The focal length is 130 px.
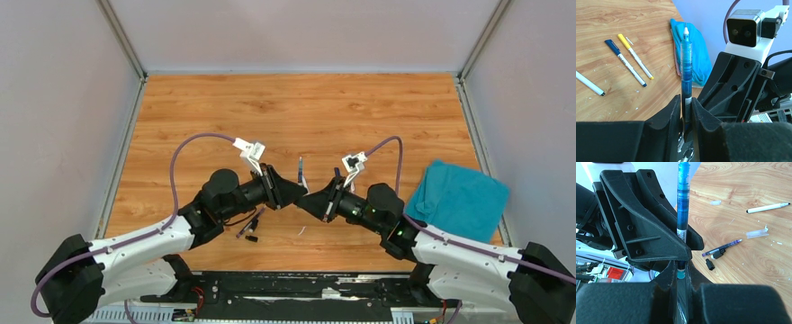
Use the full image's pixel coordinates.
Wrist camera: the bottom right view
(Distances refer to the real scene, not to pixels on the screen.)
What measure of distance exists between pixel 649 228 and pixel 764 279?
231 mm

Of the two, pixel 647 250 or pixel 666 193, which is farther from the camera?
pixel 666 193

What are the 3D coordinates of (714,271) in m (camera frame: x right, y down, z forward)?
(0.080, 0.075, 0.335)

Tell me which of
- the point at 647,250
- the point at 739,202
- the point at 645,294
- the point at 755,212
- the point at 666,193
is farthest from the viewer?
the point at 666,193

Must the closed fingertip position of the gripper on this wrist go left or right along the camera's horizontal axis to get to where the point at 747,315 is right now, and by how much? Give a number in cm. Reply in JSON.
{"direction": "right", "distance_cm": 2.1}

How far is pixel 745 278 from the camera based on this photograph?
267 mm

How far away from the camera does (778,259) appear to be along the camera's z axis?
0.769 feet

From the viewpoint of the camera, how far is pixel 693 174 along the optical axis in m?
0.669

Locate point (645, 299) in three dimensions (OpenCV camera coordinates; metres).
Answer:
(-0.009, 0.014, 0.031)

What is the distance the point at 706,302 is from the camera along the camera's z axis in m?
0.033

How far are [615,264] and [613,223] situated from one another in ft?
2.241

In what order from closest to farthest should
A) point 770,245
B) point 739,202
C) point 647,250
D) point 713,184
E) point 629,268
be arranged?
point 647,250
point 770,245
point 739,202
point 713,184
point 629,268

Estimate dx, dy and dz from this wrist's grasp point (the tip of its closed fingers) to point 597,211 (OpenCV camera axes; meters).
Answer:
(-0.122, -0.066, 0.046)

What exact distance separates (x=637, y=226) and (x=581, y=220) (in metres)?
0.109

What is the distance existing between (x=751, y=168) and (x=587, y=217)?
1.361ft

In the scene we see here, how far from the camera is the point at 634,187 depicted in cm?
14.9

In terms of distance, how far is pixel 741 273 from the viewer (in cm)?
27.8

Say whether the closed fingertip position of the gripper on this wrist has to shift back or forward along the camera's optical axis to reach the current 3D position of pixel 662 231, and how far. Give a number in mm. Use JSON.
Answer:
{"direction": "back", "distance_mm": 32}

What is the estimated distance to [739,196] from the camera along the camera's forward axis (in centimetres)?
36.3

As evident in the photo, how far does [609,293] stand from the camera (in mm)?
32

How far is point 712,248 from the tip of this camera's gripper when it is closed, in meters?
0.238

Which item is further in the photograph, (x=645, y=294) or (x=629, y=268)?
(x=629, y=268)

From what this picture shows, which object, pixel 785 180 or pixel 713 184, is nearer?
pixel 785 180

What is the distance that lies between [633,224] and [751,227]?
0.864 feet

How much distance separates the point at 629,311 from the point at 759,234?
297mm

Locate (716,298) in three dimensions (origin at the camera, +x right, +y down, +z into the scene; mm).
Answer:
(8, 14, 31)

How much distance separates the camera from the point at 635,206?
0.121m
